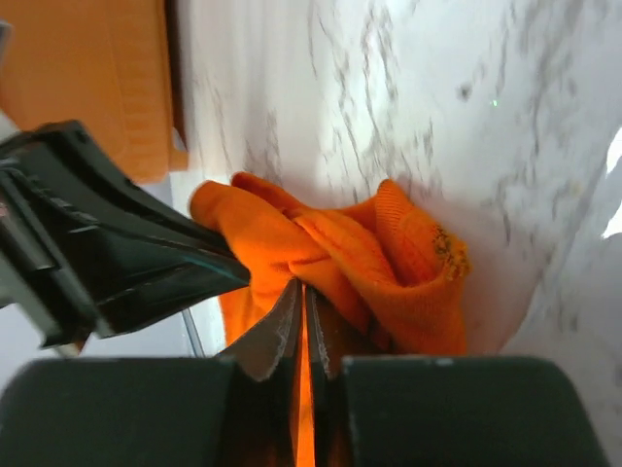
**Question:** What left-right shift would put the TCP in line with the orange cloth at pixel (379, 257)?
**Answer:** 2.4 cm right

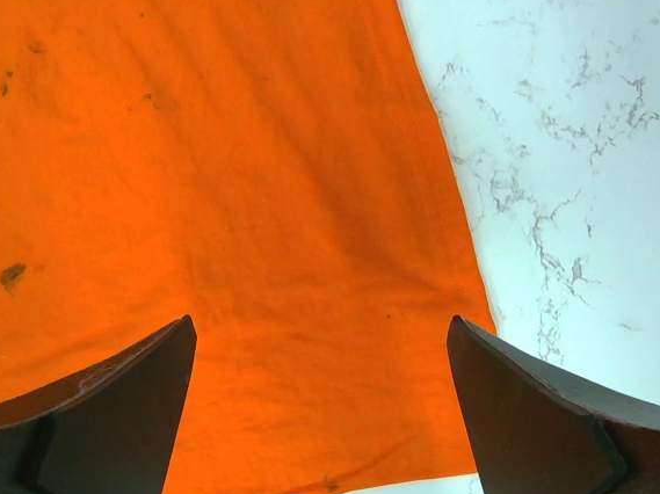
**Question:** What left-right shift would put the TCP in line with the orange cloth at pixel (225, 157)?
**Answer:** 5.4 cm left

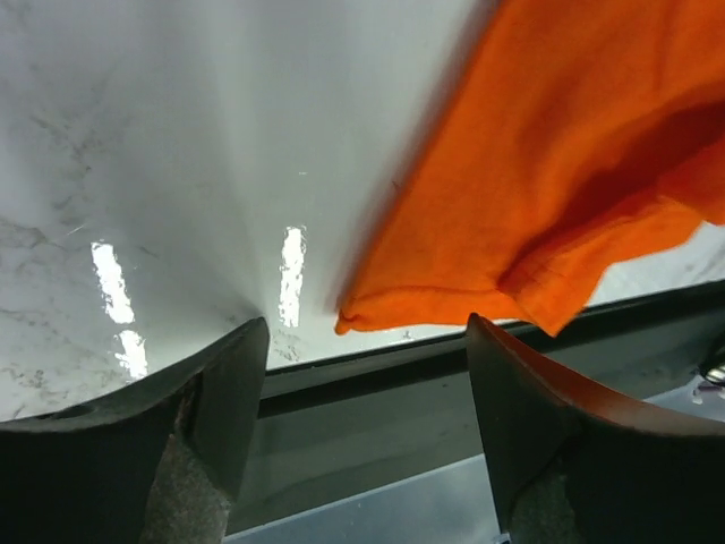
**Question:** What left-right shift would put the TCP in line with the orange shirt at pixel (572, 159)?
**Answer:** 6.5 cm right

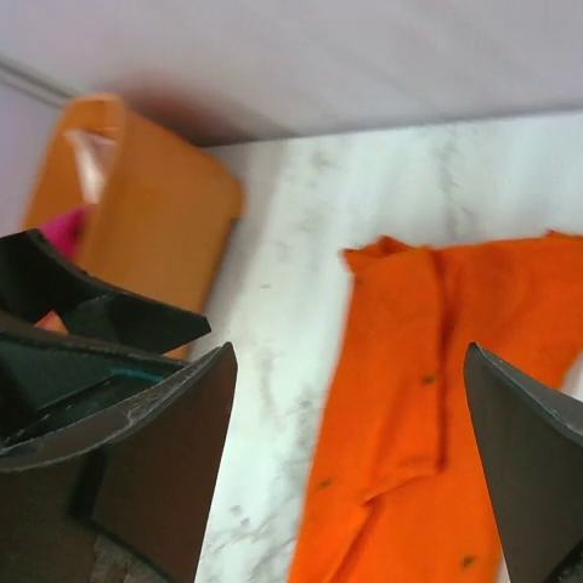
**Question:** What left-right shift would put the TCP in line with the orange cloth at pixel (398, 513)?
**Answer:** 3.3 cm right

